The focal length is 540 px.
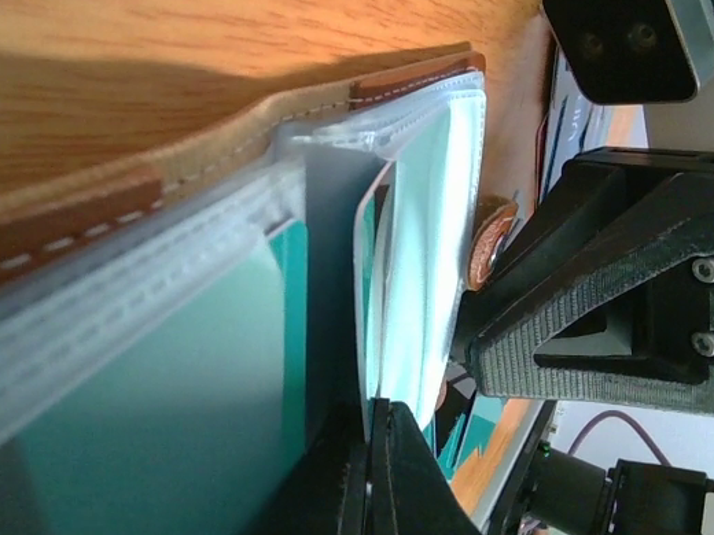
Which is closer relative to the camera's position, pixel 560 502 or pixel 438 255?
pixel 438 255

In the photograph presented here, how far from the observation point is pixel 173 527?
0.219 ft

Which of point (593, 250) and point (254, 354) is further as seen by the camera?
point (593, 250)

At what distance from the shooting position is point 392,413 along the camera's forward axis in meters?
0.087

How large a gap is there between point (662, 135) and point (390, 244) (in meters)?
0.133

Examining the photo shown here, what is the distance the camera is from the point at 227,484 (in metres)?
0.073

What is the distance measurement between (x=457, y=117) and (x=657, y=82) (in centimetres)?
7.7

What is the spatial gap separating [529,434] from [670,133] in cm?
34.9

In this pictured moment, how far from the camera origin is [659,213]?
132 mm

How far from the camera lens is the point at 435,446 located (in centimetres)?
19.0

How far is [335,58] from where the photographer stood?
7.8cm

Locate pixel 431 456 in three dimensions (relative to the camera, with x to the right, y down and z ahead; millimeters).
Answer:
(10, 25, 74)

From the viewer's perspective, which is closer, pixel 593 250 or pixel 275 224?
pixel 275 224

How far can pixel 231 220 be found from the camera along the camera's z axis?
0.205ft

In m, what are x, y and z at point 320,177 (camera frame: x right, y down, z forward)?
(-0.005, -0.012, 0.074)

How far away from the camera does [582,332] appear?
0.165 m

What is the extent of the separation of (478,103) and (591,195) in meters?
0.064

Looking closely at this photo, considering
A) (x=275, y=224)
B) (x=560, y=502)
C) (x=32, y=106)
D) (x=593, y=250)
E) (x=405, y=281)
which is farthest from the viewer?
(x=560, y=502)

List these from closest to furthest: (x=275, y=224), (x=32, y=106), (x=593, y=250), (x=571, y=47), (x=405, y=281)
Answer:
(x=32, y=106) → (x=275, y=224) → (x=405, y=281) → (x=593, y=250) → (x=571, y=47)

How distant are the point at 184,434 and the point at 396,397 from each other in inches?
2.34

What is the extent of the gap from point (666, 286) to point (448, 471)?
4.77 inches

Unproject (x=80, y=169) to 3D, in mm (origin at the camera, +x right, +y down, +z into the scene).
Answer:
(-25, -9, 49)

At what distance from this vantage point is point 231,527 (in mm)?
76
